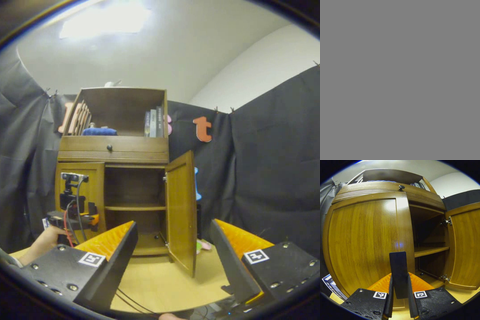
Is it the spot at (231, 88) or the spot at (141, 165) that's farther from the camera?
The spot at (231, 88)
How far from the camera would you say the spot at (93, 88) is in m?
0.790 meters
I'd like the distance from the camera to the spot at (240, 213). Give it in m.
1.017 meters
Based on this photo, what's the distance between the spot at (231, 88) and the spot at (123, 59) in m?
1.807 meters
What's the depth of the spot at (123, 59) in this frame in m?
1.766 meters
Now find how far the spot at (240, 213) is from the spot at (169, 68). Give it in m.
2.637 meters
